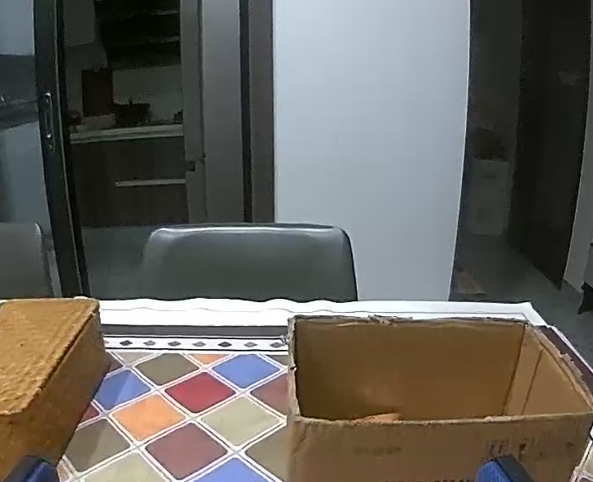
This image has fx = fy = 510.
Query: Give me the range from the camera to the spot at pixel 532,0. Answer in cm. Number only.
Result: 295.9
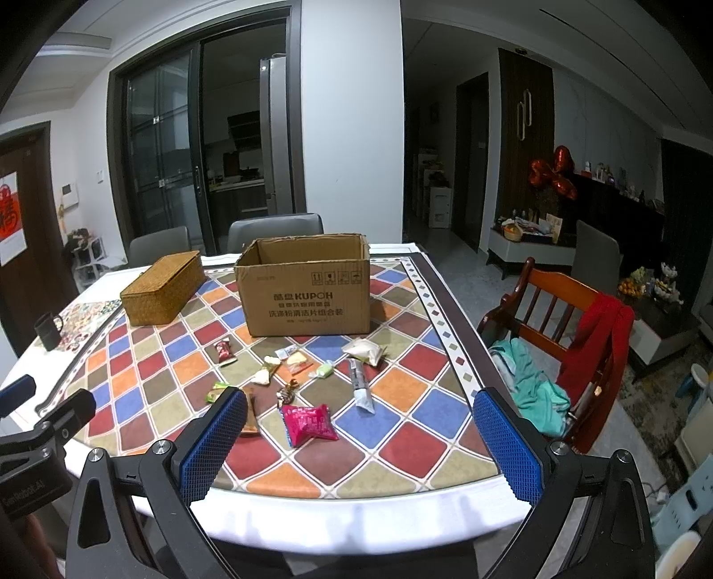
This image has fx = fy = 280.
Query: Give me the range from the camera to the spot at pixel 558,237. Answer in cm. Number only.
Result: 210.9
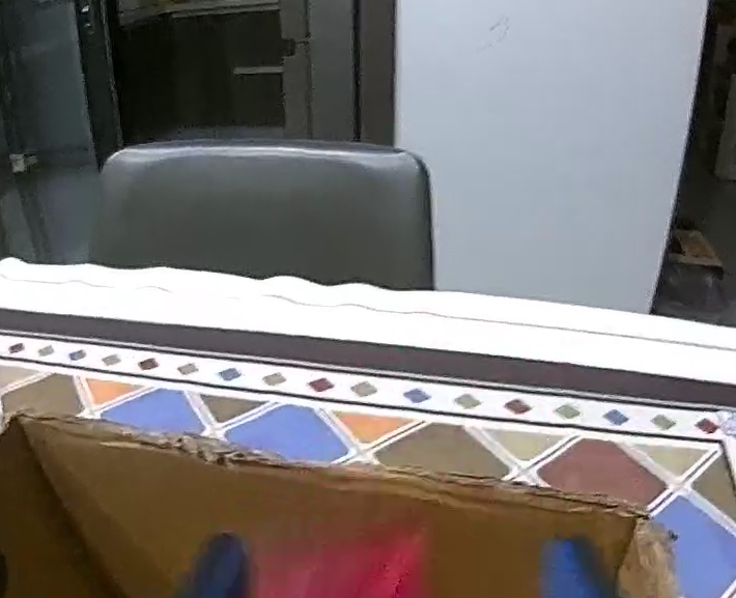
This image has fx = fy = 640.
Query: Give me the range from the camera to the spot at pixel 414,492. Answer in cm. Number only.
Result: 18.9
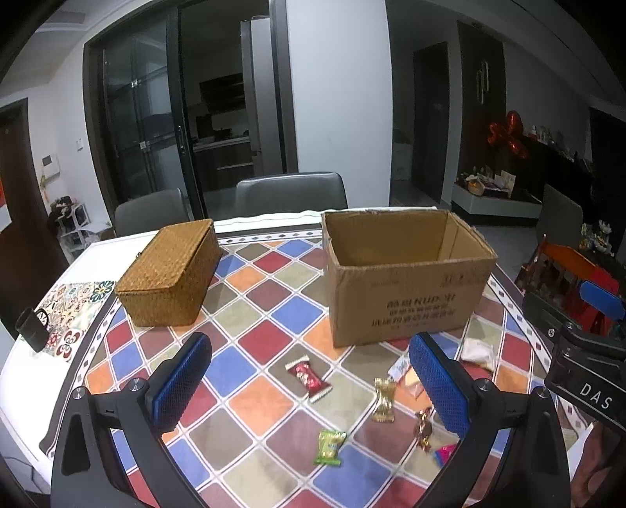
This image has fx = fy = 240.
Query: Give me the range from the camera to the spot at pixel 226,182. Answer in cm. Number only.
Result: 320.0
